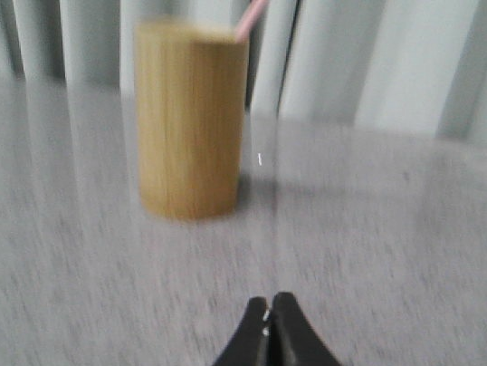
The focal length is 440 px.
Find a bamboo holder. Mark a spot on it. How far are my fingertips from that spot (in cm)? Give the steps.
Where the fingertips would meet: pixel (280, 329), depth ≈ 11.7 cm
Bamboo holder: pixel (190, 67), depth ≈ 28.9 cm
Ahead = object depth - fingertip depth = 28.9 - 11.7 = 17.2 cm
Right of the fingertips ≈ -5.3 cm
Down from the fingertips ≈ -12.2 cm
Total distance = √(ahead² + right² + down²) = √(17.2² + (-5.3)² + (-12.2)²) = 21.7 cm
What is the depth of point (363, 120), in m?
0.702
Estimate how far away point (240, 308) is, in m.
0.258
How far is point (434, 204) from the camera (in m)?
0.433
